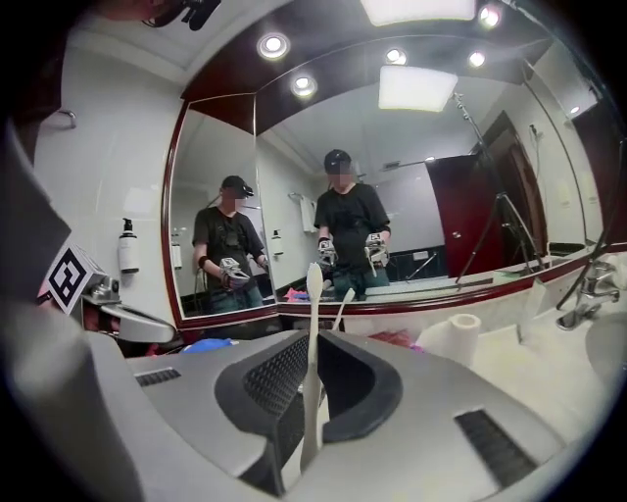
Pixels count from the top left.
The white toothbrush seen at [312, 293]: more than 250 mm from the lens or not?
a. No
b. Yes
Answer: a.
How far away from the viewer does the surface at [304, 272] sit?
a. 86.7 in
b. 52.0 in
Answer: b.
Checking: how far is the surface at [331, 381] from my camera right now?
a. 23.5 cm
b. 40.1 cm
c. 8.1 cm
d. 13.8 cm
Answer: c.
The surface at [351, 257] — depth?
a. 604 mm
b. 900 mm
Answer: b.
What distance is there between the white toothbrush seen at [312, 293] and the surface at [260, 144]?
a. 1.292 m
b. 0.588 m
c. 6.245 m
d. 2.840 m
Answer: a.
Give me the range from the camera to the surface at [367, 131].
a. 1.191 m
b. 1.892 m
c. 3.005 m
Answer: a.
